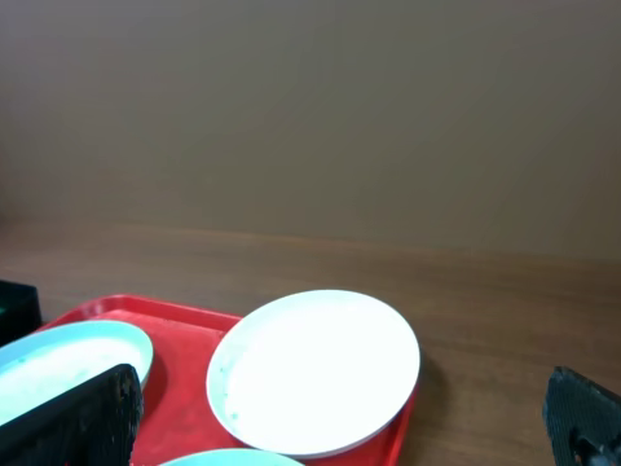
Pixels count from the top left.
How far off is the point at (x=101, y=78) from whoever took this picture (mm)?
I'd estimate 720 mm.
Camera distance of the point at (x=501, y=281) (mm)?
Approximately 518 mm.
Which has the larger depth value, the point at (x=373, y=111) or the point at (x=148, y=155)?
I think the point at (x=148, y=155).
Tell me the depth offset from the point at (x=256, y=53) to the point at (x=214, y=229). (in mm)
Roughly 157 mm.
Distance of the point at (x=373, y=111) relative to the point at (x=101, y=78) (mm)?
465 mm or so.
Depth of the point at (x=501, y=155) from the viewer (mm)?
About 533 mm from the camera.
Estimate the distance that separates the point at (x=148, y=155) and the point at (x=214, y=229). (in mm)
It comes to 169 mm.
